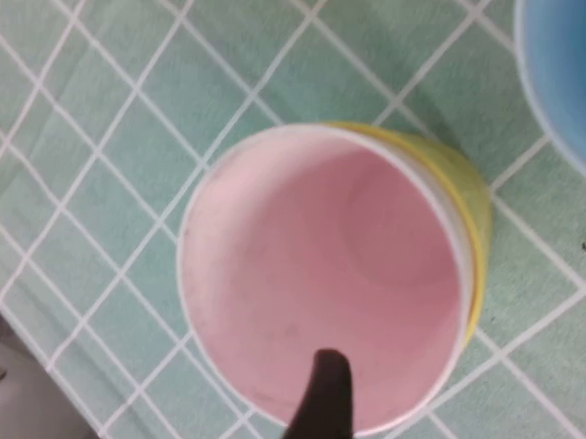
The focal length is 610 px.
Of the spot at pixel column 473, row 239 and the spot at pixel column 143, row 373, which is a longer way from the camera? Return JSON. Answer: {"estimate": "spot at pixel column 143, row 373"}
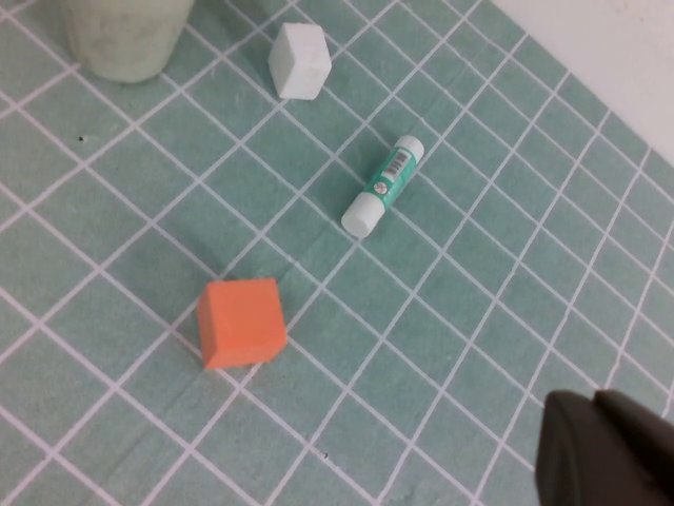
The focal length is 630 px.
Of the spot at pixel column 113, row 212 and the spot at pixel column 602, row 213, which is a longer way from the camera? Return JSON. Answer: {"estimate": "spot at pixel column 602, row 213"}
